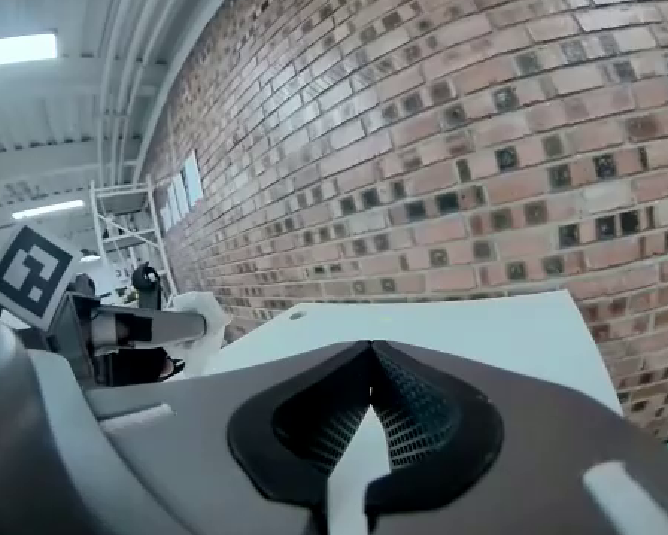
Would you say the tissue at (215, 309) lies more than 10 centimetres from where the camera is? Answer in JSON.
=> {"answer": true}
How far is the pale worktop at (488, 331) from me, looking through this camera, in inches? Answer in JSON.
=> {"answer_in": 13.4}
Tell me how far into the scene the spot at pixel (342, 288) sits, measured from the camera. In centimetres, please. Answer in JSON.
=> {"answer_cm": 71.4}
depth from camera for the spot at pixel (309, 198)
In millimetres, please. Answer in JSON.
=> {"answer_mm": 678}
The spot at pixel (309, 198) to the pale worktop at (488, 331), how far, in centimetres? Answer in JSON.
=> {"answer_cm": 59.0}
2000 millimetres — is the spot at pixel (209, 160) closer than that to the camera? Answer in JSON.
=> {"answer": true}
